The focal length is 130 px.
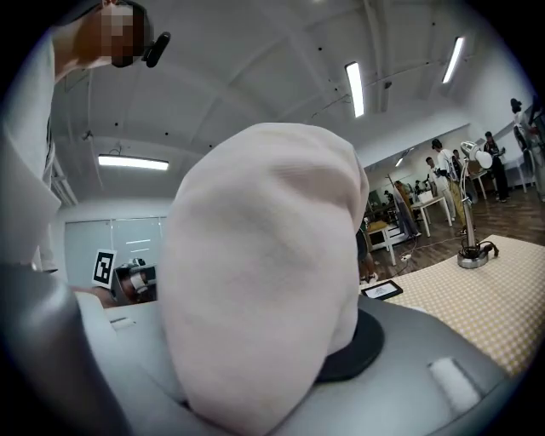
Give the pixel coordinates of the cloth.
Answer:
[264, 281]

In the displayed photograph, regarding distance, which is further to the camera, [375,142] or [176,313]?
[375,142]

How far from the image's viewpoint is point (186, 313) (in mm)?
81

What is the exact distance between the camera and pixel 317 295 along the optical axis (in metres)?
0.09

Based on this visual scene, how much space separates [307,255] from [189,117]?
119.78 inches

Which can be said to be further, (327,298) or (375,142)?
(375,142)

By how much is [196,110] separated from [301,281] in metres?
2.97

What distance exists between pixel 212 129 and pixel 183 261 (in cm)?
314.7

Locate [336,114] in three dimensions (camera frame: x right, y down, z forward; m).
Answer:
(1.593, -2.632, 2.506)

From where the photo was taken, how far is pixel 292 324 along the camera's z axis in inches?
3.22

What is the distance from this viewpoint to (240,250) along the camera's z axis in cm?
9.3

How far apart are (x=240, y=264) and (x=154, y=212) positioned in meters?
3.40

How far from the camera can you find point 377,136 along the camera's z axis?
241.0 cm

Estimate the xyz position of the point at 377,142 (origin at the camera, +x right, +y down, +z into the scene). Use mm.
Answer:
(2650, -1950, 2445)

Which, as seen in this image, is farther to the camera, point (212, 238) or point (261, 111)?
point (261, 111)

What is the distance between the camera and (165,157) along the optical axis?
222.8 cm

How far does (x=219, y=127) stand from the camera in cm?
227.2

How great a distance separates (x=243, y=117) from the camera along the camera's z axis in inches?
89.28
